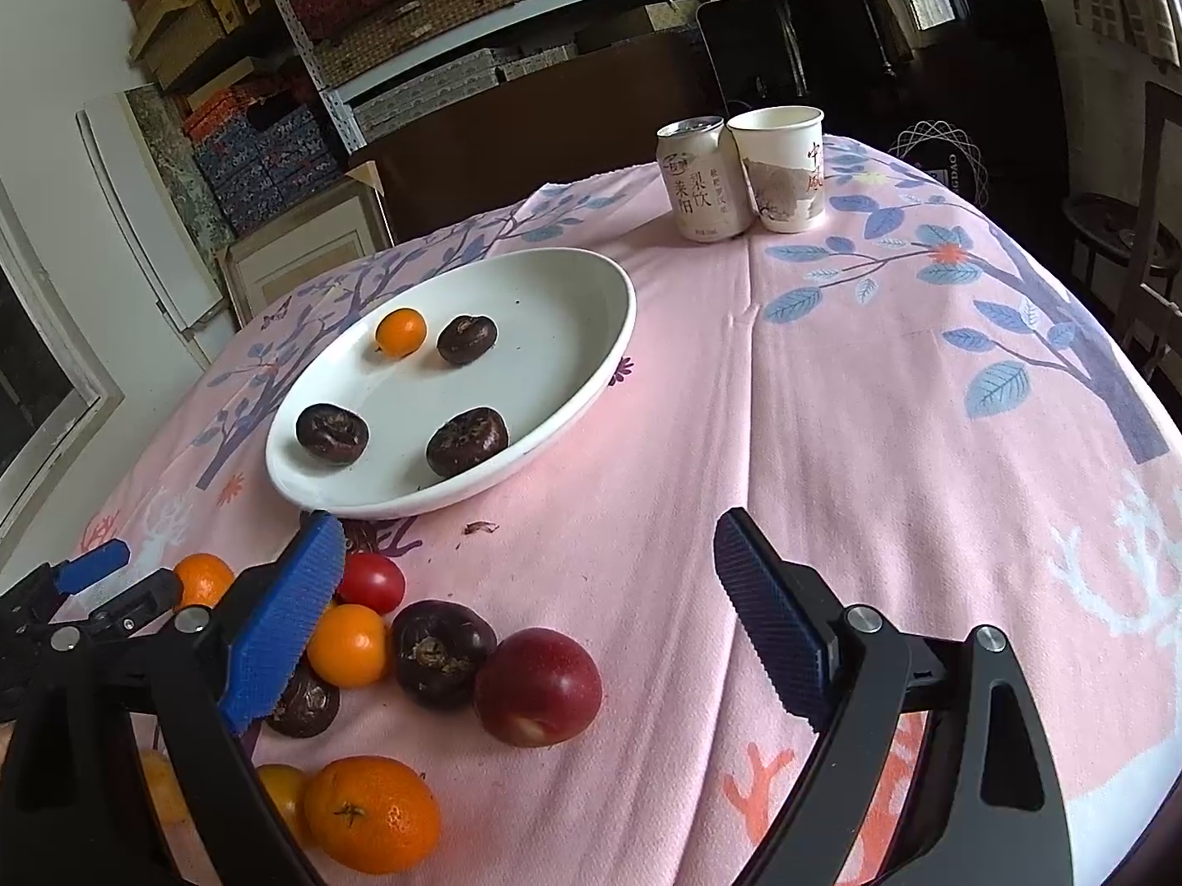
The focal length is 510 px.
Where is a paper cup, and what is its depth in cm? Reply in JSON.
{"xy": [776, 141], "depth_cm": 28.4}
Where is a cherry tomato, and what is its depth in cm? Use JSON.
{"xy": [374, 583], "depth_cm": 19.5}
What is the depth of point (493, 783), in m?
0.13
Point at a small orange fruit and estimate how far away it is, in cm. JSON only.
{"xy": [402, 331], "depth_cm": 37.1}
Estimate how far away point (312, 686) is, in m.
0.17
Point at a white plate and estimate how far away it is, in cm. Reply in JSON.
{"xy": [562, 308], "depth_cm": 34.9}
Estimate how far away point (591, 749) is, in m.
0.13
